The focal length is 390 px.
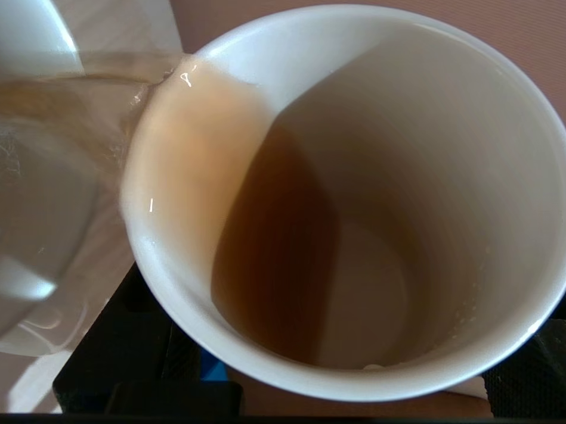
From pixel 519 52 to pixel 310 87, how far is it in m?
0.189

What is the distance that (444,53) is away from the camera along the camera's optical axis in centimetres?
7.3

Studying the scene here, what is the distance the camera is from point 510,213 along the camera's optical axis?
2.93 inches

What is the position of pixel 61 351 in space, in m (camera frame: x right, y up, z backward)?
(-0.101, -0.064, -0.180)

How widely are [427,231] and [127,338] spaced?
0.272 ft

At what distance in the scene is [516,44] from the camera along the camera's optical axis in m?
0.210

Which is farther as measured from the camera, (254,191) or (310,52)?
(254,191)

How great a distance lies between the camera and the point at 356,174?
0.117 meters

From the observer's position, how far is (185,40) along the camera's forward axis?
277 mm

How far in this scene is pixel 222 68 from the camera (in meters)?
0.076

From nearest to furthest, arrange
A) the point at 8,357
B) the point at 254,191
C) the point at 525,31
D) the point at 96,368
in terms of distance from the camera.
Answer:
the point at 96,368 < the point at 254,191 < the point at 8,357 < the point at 525,31

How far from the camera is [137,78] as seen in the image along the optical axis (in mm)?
218

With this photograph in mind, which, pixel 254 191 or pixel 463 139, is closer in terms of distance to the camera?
pixel 463 139

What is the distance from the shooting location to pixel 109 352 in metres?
0.070

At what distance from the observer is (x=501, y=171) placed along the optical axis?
0.247 feet

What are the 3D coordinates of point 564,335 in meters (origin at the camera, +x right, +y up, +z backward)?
(0.052, -0.023, -0.067)

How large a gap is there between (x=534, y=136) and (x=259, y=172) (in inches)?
2.68

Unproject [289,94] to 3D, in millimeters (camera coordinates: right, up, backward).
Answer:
(2, 28, -92)

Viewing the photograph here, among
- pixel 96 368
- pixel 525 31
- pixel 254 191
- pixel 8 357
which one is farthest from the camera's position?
pixel 525 31

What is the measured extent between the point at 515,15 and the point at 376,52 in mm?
178

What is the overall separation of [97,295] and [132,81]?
0.381 ft

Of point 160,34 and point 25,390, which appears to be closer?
point 25,390
